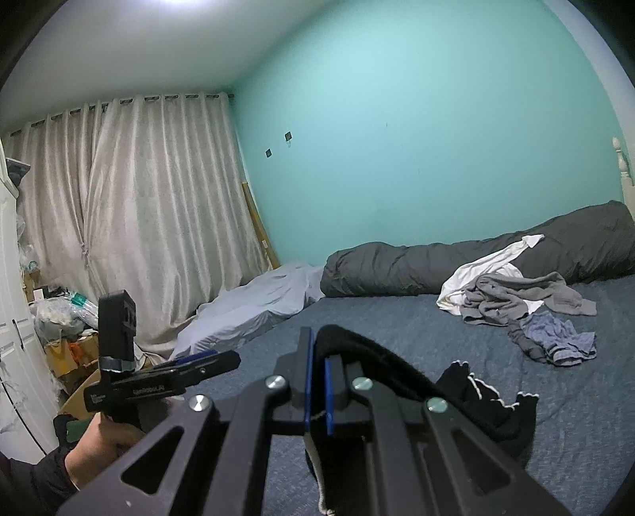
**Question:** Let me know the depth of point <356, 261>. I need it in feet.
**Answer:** 4 feet.

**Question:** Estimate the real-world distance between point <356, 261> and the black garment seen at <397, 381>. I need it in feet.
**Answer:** 4 feet.

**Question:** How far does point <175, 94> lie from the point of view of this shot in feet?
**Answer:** 5 feet.

